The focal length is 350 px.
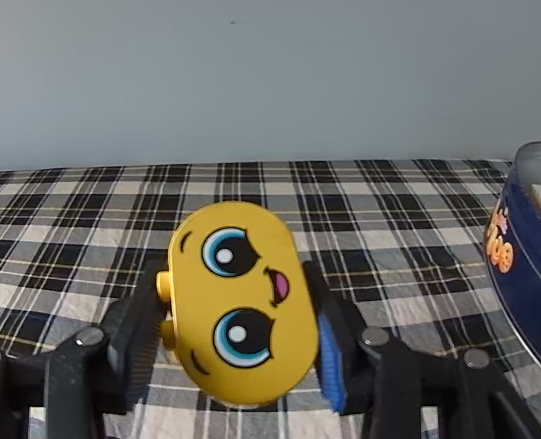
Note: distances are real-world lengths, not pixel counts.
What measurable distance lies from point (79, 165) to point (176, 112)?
12.7 centimetres

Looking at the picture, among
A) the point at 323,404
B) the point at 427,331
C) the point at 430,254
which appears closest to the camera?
the point at 323,404

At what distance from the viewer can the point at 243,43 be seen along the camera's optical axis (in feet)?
0.957

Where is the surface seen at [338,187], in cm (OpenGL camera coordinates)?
(6.2, 2.8, -31.4)

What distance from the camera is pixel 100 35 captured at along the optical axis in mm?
271

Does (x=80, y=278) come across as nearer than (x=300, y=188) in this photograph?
Yes

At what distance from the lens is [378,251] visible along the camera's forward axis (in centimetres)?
24.6

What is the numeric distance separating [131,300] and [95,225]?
7.69 inches

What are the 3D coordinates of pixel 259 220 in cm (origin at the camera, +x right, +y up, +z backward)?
(-0.3, 0.0, -10.7)

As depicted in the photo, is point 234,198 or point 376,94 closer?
point 234,198

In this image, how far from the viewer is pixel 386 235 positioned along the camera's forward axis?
26.1cm

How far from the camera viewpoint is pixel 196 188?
0.305 meters

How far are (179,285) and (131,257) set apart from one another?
0.157 metres

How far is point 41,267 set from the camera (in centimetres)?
21.4

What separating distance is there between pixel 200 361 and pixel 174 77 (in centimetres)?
28.7

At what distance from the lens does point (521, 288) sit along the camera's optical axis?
0.589ft

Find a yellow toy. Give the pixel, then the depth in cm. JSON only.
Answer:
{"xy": [240, 303], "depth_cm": 9.2}

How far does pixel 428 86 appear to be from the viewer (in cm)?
32.6
